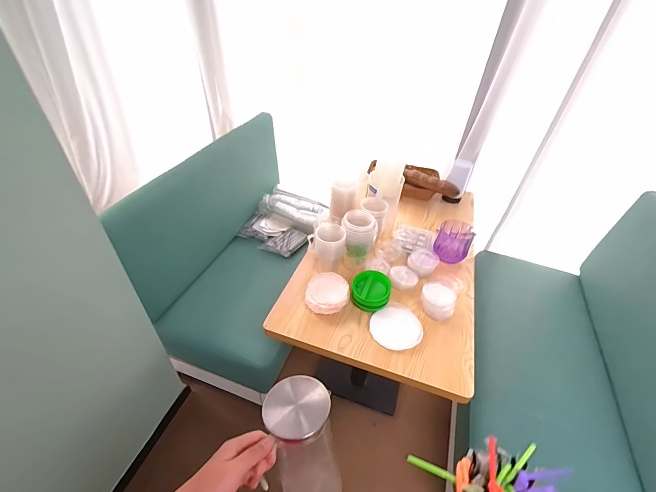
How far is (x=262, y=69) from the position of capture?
1.887 meters

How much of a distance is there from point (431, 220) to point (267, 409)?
119.3cm

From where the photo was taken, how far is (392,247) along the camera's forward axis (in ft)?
4.020

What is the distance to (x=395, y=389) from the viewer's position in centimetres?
152.2

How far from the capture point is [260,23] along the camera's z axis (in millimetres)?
1763

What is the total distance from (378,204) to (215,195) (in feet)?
2.648

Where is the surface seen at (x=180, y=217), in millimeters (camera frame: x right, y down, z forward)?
(-626, -122, 1384)

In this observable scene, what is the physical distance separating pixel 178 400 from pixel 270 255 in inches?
30.80

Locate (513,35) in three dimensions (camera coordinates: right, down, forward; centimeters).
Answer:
(68.8, -78.0, 120.6)

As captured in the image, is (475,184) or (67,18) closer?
(475,184)

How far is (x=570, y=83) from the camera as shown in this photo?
1.208 metres

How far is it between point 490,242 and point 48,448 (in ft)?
6.290

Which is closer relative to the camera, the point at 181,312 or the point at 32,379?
the point at 32,379

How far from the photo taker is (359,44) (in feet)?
5.610

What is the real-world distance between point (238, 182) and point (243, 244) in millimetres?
325

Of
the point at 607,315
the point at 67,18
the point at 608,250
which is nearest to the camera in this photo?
the point at 607,315

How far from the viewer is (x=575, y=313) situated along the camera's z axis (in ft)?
4.729

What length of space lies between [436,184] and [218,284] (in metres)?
1.108

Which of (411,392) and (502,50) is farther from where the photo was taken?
(411,392)

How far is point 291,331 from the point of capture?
3.180ft

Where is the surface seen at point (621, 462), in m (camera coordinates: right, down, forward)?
(0.857, 0.632, 0.950)

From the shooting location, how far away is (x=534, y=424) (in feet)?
3.542

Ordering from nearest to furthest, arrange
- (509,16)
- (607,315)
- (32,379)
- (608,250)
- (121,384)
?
1. (32,379)
2. (121,384)
3. (509,16)
4. (607,315)
5. (608,250)
